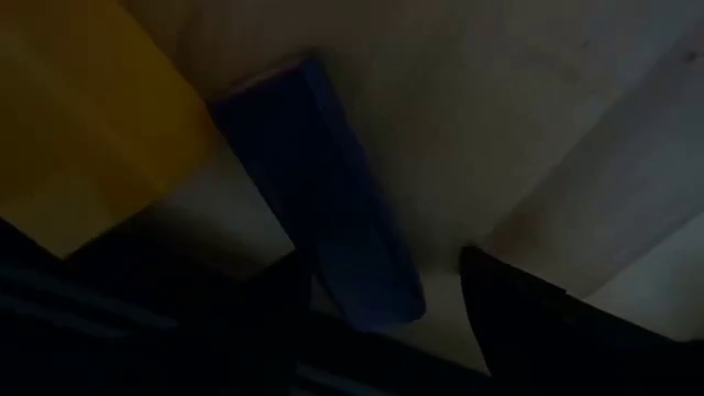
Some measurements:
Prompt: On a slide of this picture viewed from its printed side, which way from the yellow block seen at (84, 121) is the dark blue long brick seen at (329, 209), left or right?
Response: right

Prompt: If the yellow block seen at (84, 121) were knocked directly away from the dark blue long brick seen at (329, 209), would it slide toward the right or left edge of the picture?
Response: left

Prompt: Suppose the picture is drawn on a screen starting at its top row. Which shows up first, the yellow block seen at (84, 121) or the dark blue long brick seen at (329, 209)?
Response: the yellow block

